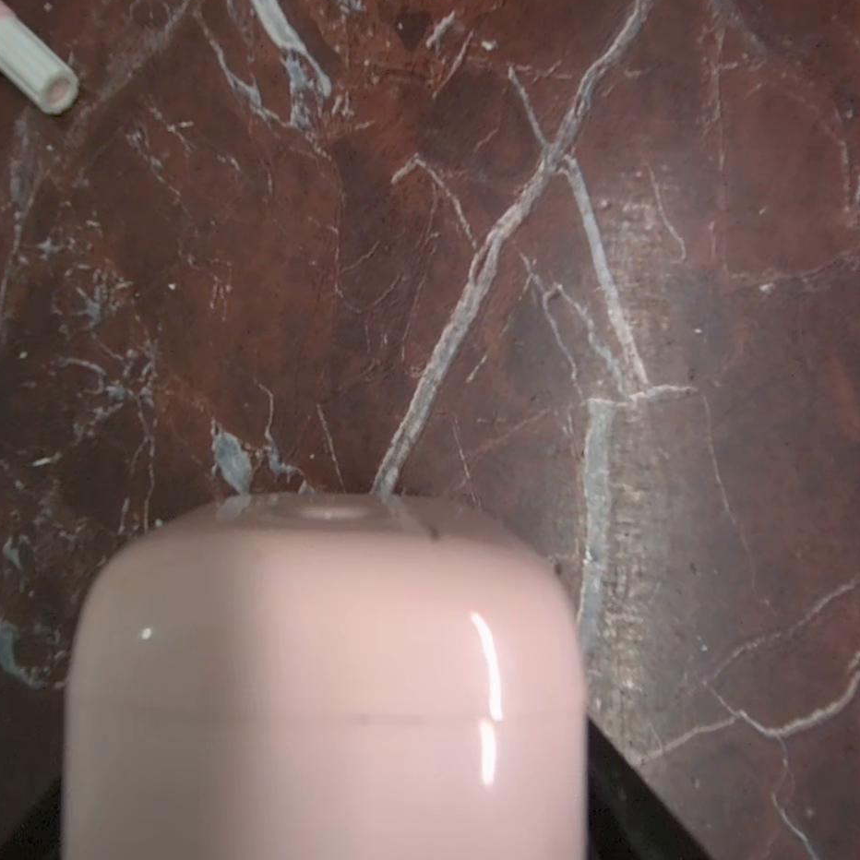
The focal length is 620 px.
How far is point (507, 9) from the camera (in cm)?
14.9
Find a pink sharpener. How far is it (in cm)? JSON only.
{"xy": [323, 738], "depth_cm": 5.8}
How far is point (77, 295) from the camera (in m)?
0.147
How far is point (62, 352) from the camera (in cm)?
14.6
